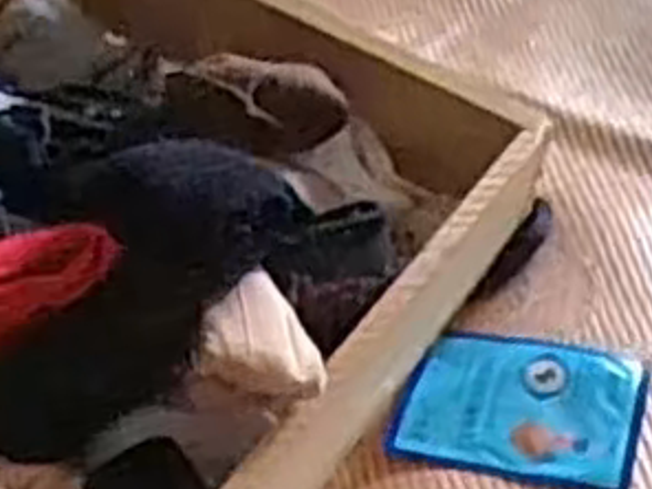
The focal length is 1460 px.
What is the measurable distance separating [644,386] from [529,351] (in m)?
0.06

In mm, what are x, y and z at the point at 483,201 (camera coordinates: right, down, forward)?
(72, -20, 667)

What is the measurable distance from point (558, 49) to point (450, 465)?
351mm

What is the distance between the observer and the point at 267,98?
70.1 cm

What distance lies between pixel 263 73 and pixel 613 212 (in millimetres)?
203

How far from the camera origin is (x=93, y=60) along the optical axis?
2.506 feet

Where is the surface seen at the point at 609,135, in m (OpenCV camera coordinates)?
(0.159, -0.061, 0.818)

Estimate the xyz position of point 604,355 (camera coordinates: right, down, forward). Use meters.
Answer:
(0.131, 0.052, 0.682)

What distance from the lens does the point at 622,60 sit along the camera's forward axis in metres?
0.90

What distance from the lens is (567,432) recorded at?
2.116 feet

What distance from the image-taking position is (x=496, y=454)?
2.096 ft

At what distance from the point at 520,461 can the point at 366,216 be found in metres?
0.13

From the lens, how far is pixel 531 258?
0.74 metres

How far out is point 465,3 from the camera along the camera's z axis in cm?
93.4

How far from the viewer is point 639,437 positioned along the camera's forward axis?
64.7 centimetres

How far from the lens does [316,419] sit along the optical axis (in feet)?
1.91
